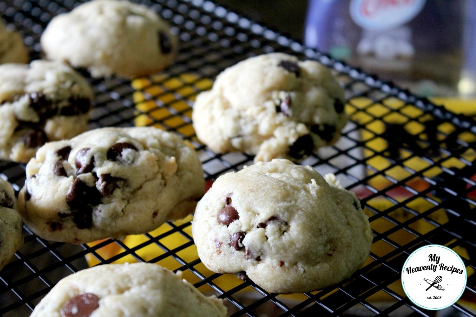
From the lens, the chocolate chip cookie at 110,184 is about 252 mm away.
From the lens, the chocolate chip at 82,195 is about 250 mm away.
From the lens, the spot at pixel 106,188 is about 251 mm away.
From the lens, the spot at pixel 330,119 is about 294 mm away.
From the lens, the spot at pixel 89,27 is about 334 mm away.
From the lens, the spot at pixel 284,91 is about 291 mm away.
